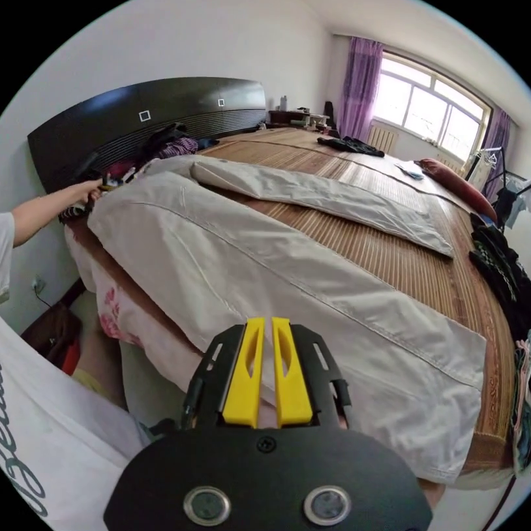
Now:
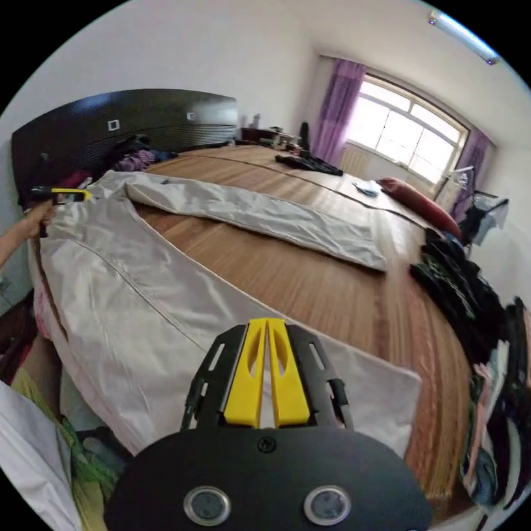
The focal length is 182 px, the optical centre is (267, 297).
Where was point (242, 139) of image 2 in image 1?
[272, 122]
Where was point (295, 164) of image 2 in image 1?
[339, 147]
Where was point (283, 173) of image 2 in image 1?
[335, 157]
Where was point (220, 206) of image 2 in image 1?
[301, 192]
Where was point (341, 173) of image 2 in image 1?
[382, 154]
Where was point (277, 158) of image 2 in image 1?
[320, 141]
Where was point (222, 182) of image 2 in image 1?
[286, 168]
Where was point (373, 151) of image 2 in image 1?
[401, 128]
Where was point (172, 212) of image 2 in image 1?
[255, 198]
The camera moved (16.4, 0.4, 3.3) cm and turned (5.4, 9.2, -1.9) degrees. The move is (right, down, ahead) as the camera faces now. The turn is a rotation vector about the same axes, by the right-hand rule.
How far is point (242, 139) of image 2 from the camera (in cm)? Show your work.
Match in image 1: (272, 122)
Lens distortion: too large to triangulate
Depth ≈ 179.7 cm
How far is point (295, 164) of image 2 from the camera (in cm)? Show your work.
Match in image 1: (339, 147)
Lens distortion: too large to triangulate
Depth ≈ 103.7 cm
